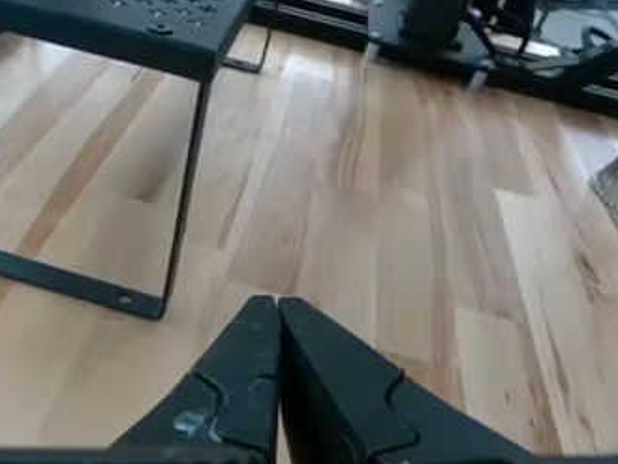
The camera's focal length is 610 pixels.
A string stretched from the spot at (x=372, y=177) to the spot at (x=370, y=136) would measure 6.3 cm.
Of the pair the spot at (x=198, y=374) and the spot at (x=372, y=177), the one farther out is the spot at (x=372, y=177).
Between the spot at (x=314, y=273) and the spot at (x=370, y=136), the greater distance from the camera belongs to the spot at (x=370, y=136).
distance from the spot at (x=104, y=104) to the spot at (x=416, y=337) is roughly 27.1 cm
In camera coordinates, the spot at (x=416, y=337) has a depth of 33.0 cm.
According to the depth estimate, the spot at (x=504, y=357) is 33.6 cm from the camera.
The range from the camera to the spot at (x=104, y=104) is 42.9 cm.
